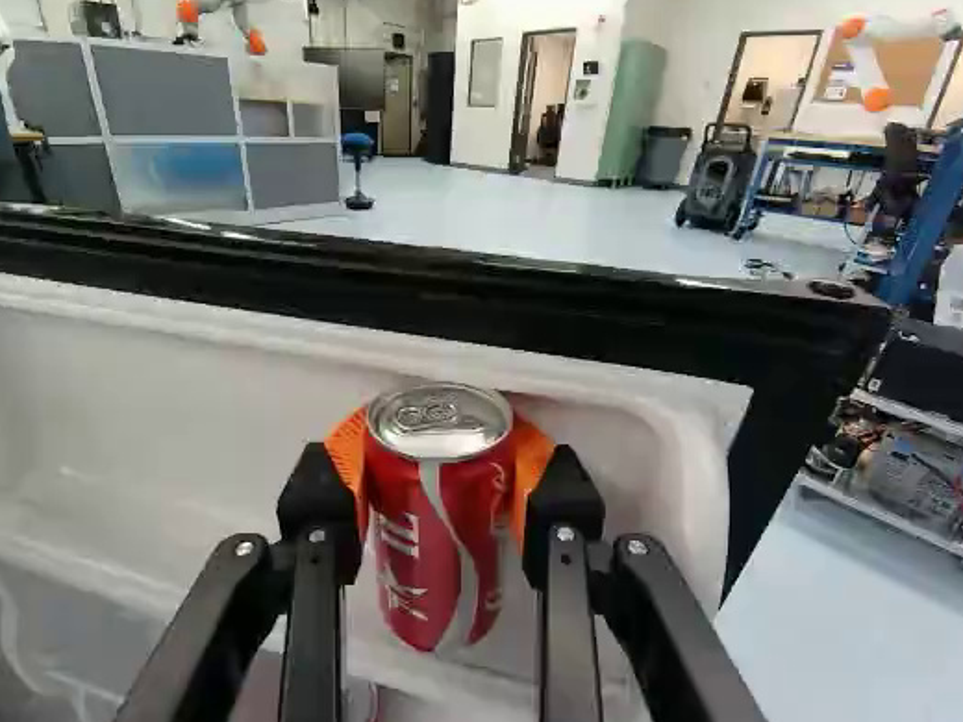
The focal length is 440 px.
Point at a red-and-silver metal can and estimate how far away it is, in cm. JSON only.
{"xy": [437, 443], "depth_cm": 15.6}
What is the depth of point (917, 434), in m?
1.118
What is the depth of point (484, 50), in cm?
723.9
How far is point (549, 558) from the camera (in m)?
0.121
